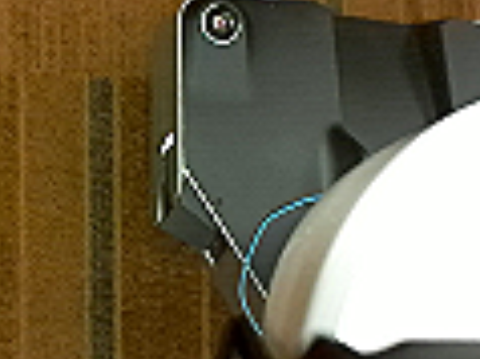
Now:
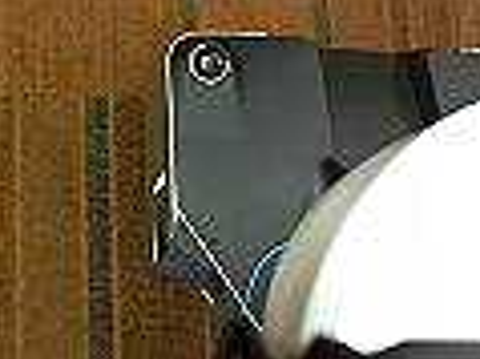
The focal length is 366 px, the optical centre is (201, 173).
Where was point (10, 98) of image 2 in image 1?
[14, 78]
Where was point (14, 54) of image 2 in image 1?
[18, 31]
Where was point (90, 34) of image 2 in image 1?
[96, 13]
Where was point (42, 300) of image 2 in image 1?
[46, 279]
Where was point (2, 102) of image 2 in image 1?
[6, 81]
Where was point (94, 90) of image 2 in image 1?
[99, 72]
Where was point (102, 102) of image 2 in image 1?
[107, 85]
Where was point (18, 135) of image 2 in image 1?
[22, 115]
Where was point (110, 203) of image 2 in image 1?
[114, 187]
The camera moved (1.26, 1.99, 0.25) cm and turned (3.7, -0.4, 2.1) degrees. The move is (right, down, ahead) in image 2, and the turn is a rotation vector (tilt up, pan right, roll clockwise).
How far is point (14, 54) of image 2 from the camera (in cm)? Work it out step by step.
Match in image 1: (18, 31)
Lens distortion: small
Without the rotation = (18, 31) rotated by (-3.7, 0.4, -2.1) degrees = (21, 65)
Parallax in y = 65 - 54 = 11 px
Pixels from centre = 65 - 173 = -108 px
Depth = (focal length · move down - pixels from centre · move ahead) / parallax = (366 · 1.99 - (-108) · 0.25) / 11 = (728.34 - (-27)) / 11 = 755.34 / 11 = 68.7 cm
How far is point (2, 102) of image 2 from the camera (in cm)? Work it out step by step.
Match in image 1: (6, 81)
Lens distortion: small
Without the rotation = (6, 81) rotated by (-3.7, 0.4, -2.1) degrees = (9, 113)
Parallax in y = 113 - 102 = 11 px
Pixels from centre = 113 - 173 = -60 px
Depth = (focal length · move down - pixels from centre · move ahead) / parallax = (366 · 1.99 - (-60) · 0.25) / 11 = (728.34 - (-15)) / 11 = 743.34 / 11 = 67.6 cm
